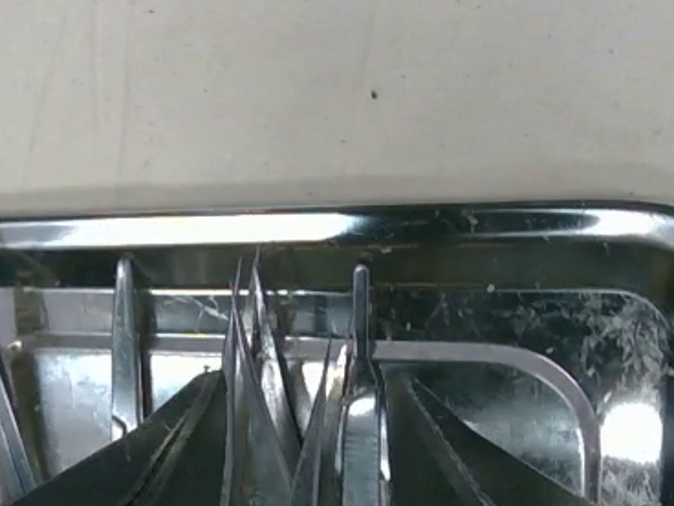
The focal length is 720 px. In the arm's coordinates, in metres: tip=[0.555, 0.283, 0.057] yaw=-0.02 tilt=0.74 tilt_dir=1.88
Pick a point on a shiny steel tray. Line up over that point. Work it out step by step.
Shiny steel tray: at (636, 329)
Where the gripper would land: (340, 354)
Gap right in the picture ≈ 0.067 m
Gap up in the picture ≈ 0.009 m
Picture right, in the arm's axes = (cos(yaw), sin(yaw)) = (cos(-0.02), sin(-0.02)) = (1.000, -0.020)
Picture up, in the arm's axes = (-sin(yaw), cos(yaw)) = (0.020, 1.000)
Move = gap right * picture right + gap up * picture up = 0.067 * (1.000, -0.020) + 0.009 * (0.020, 1.000) = (0.067, 0.008) m
New position = tip + move = (0.555, 0.283) + (0.067, 0.008) = (0.622, 0.291) m
Distance to move = sqrt(0.067^2 + 0.008^2) = 0.067 m
Lined up to begin with (within 0.02 m)? 0.067 >= 0.02, so no
